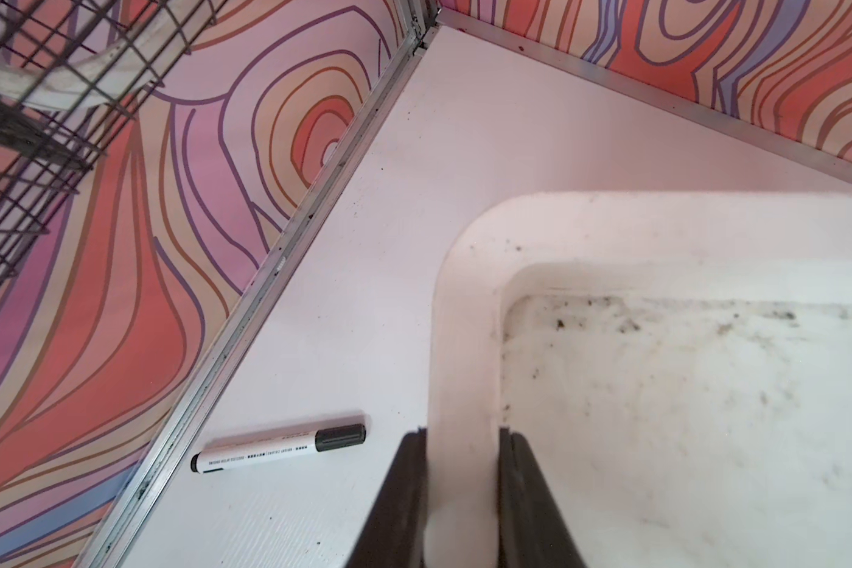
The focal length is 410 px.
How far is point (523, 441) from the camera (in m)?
0.082
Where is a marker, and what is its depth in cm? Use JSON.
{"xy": [328, 439], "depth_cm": 32.8}
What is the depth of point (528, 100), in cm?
41.8
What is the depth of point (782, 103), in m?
0.372
